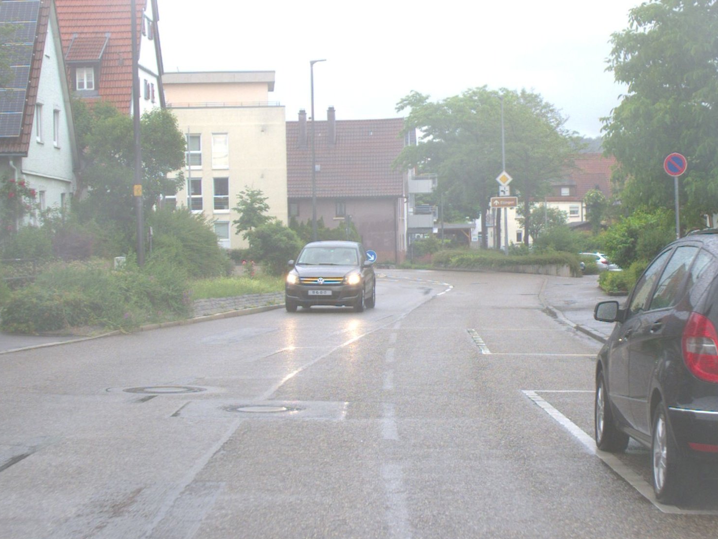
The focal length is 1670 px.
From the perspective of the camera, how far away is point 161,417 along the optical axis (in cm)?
1430

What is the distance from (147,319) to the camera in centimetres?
2772

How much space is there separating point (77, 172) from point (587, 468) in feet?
132

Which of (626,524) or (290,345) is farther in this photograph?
(290,345)

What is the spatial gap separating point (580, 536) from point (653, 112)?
92.5ft

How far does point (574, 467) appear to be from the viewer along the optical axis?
1150cm

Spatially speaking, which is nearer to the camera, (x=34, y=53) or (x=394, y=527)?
(x=394, y=527)

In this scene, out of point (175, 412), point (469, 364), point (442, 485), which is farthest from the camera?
point (469, 364)

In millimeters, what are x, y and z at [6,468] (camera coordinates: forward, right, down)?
(11123, -2345, 1316)

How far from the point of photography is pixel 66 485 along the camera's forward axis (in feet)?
33.7

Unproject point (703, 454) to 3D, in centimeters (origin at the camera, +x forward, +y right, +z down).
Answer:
(935, 192, 103)

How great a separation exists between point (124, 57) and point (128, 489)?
5462 centimetres

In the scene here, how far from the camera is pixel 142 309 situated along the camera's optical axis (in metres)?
28.0

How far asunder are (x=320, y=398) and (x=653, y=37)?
22.7 m

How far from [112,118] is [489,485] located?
137 ft

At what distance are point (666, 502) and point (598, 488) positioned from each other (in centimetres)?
95

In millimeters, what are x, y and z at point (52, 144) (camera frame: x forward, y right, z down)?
(46751, -8561, -3472)

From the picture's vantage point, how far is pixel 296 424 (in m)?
14.1

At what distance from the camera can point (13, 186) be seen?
44.7 meters

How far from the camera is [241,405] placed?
606 inches

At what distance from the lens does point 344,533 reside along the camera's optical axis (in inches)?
348

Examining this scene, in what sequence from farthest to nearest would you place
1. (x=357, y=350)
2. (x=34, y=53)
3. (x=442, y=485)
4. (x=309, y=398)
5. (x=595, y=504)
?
(x=34, y=53) → (x=357, y=350) → (x=309, y=398) → (x=442, y=485) → (x=595, y=504)

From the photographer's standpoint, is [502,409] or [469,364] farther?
[469,364]
